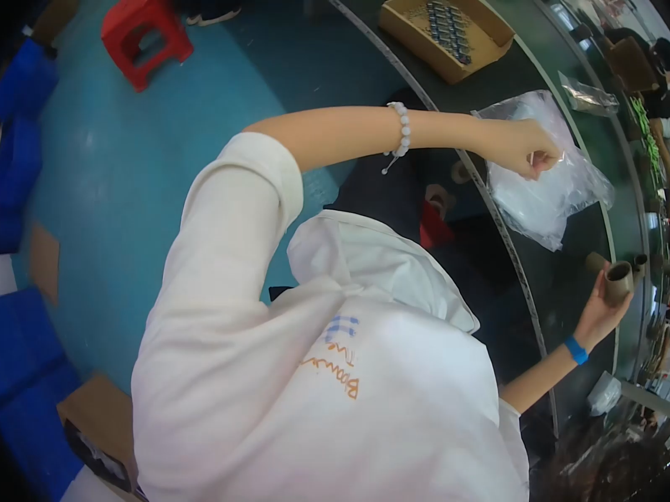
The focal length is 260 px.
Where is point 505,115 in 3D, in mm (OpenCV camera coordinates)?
(256, -208, 287)

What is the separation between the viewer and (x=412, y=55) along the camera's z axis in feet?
0.973

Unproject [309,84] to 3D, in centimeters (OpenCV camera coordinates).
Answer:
(-13.4, -79.9, 104.3)

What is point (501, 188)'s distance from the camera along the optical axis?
1.030 ft

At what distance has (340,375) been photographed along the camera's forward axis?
147 millimetres

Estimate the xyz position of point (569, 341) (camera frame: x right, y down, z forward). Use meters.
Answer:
(0.380, 0.152, 0.267)

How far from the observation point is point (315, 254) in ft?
1.319

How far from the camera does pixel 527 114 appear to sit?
29.1cm

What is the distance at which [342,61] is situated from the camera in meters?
1.006

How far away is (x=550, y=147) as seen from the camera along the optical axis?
204 mm

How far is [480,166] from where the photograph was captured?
314mm

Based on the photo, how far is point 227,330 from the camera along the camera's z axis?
0.114m
